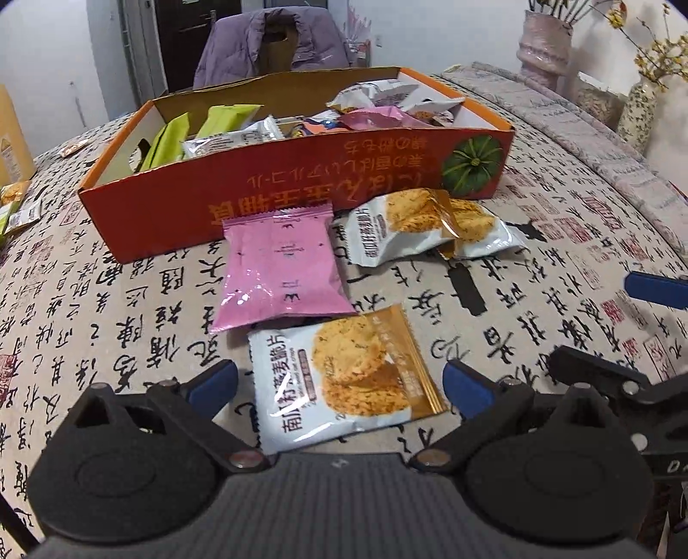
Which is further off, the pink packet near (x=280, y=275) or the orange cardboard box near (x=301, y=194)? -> The orange cardboard box.
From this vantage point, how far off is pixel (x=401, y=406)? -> 5.4 inches.
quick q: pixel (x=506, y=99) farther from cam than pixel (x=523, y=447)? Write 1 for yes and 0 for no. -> 1
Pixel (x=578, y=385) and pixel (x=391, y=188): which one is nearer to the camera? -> Pixel (x=578, y=385).
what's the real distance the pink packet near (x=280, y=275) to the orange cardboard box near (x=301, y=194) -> 2.7 inches.
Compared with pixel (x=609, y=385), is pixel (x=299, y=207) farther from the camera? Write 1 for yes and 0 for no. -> 1
